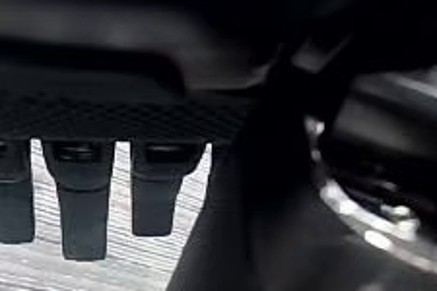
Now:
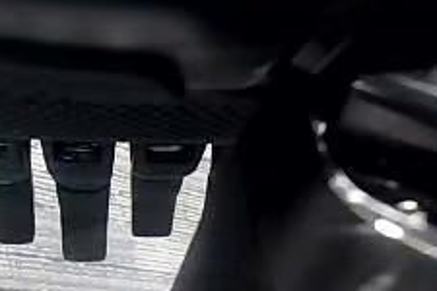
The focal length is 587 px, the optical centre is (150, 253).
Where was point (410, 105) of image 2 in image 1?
on the gripper
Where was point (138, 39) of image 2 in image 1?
on the gripper
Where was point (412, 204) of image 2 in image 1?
on the gripper
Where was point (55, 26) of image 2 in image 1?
on the gripper
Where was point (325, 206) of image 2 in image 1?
on the gripper
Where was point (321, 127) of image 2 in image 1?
on the gripper
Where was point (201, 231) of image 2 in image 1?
on the gripper
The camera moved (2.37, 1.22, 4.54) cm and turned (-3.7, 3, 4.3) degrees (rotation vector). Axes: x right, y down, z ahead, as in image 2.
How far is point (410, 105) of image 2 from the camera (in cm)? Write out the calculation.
In image 1: it moves with the camera, so can't triangulate
Depth ~ 5.6 cm
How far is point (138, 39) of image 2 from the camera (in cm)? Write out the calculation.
In image 1: it moves with the camera, so can't triangulate
Depth ~ 5.4 cm
